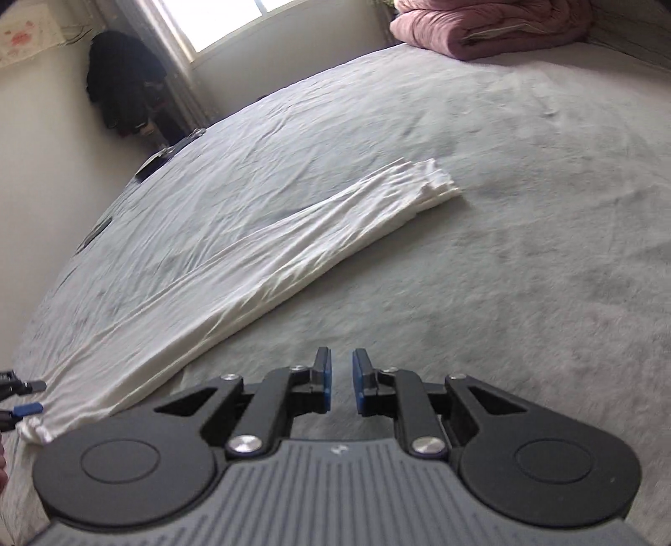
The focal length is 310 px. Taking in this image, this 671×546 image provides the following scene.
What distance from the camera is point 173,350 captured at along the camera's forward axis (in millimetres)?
248

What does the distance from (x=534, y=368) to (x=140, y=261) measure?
54.2cm

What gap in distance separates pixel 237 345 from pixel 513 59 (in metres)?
0.732

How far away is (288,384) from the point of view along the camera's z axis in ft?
0.287

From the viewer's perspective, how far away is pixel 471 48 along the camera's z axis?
1.740ft

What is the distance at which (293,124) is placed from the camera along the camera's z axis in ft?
2.011

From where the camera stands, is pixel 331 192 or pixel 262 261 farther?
pixel 331 192

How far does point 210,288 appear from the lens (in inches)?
11.63

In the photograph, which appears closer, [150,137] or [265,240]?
[265,240]

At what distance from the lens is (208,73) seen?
1.894m

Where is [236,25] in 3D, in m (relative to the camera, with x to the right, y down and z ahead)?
(-0.787, -1.979, 1.741)

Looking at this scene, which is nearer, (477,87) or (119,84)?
(477,87)

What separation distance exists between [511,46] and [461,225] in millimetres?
672

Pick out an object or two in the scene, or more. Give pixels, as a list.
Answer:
- folded pink blanket (486, 25)

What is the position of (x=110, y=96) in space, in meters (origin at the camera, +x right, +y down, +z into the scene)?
(-1.677, -1.349, 1.543)

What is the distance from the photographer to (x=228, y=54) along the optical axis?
5.945ft

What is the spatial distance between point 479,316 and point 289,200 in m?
0.261

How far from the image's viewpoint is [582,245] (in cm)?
16.1
